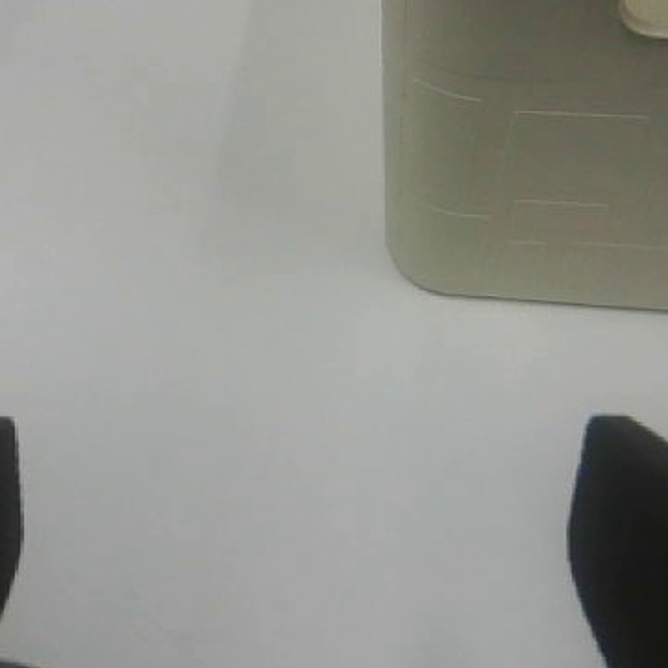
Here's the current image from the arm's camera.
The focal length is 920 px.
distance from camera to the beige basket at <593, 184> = 0.349 meters
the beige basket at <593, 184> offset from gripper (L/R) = 0.116 meters to the right
